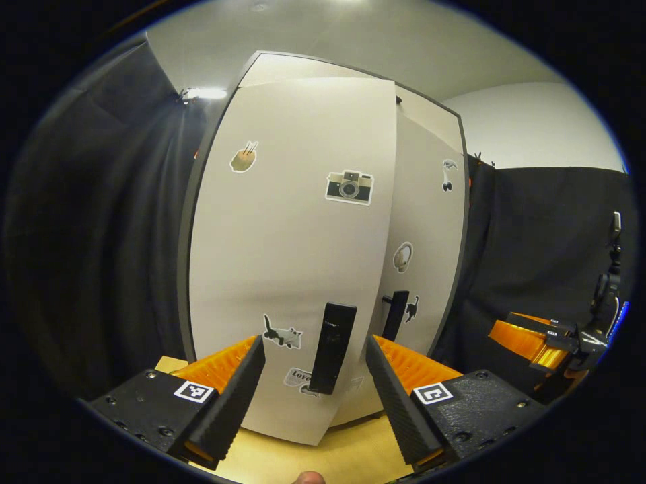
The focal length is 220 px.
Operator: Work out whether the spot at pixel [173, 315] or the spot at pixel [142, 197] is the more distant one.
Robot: spot at pixel [173, 315]
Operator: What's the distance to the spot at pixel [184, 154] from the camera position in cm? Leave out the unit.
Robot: 77.2
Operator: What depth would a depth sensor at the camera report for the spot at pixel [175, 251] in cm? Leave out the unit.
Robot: 77.1
